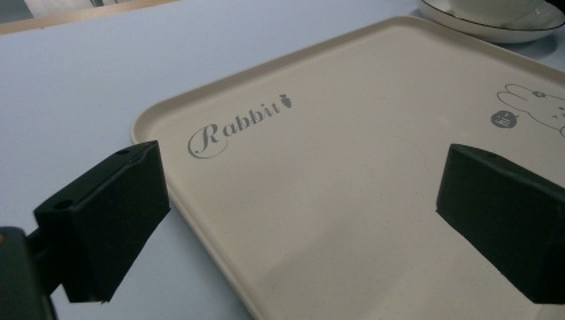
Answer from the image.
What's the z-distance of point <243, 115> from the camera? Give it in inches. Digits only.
9

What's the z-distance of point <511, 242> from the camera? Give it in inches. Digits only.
3

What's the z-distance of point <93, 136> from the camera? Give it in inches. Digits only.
9

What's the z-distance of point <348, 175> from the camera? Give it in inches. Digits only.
8

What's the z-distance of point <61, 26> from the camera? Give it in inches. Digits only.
14

